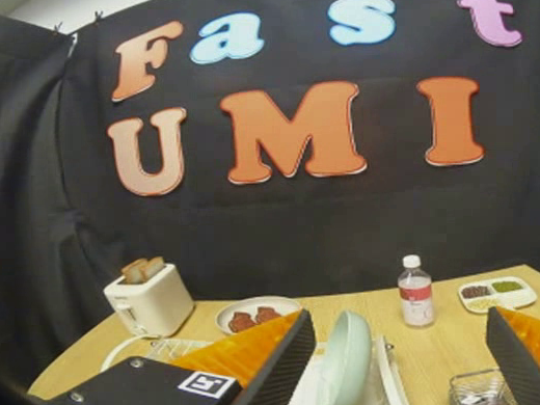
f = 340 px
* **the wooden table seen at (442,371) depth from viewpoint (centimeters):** 40.2
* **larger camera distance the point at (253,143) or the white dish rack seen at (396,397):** point at (253,143)
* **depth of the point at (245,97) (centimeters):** 79.0
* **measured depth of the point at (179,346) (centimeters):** 54.8
